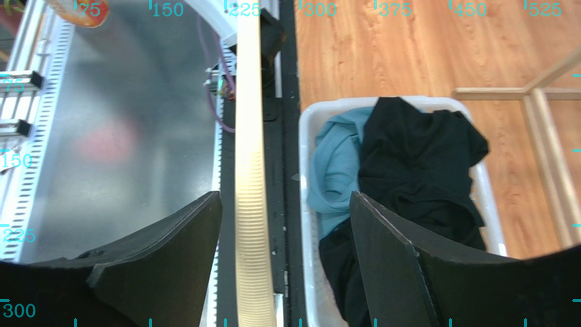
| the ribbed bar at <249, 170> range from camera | 5.4 inches. |
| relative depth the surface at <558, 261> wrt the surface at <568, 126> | -20.0 inches. |
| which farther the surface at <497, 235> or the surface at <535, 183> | The surface at <535, 183>. |
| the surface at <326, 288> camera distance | 15.7 inches. |
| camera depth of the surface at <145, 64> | 24.5 inches. |
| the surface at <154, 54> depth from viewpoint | 24.8 inches. |
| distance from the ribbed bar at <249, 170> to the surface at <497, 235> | 15.9 inches. |
